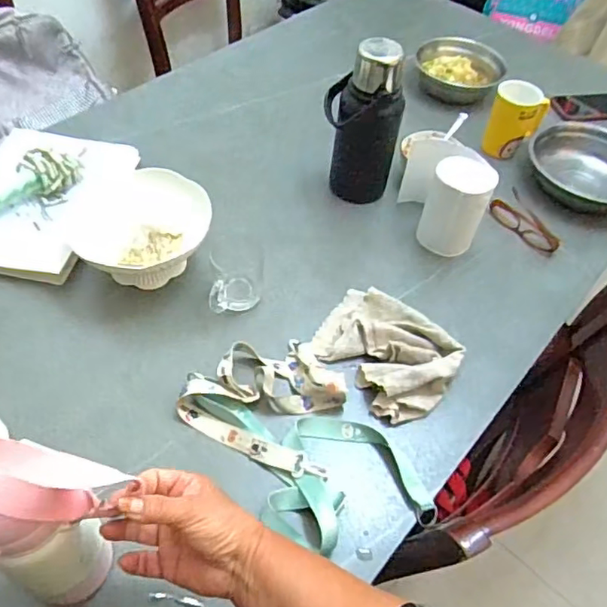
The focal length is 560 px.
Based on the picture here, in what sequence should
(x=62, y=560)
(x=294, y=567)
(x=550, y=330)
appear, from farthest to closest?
1. (x=550, y=330)
2. (x=62, y=560)
3. (x=294, y=567)

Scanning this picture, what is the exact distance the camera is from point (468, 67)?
3.550ft

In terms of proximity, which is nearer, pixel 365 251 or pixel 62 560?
pixel 62 560

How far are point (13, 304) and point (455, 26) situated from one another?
1184mm

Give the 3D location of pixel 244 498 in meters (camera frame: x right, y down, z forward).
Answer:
(-0.066, 0.216, 0.620)

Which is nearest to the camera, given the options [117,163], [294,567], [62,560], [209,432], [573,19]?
[294,567]

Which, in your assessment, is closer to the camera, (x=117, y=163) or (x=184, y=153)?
(x=117, y=163)

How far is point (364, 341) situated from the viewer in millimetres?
729

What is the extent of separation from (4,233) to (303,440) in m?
0.53

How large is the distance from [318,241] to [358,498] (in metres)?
0.40

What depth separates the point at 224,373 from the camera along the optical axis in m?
0.68

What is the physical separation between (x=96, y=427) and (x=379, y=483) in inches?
13.53

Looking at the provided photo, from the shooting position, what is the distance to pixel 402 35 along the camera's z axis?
4.069 ft

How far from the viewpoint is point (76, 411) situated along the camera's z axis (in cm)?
68.4

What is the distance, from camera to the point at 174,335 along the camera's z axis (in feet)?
2.47

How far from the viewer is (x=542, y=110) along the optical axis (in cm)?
95.8

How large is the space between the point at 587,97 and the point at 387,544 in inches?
40.15

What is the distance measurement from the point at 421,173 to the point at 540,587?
121.9 cm

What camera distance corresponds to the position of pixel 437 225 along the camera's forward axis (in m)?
0.83

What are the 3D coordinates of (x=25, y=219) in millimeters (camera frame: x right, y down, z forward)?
(-409, -124, 825)

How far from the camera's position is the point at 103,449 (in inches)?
25.91

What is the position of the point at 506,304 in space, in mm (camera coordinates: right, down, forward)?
(286, 2, 787)

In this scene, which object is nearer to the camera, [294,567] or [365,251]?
[294,567]
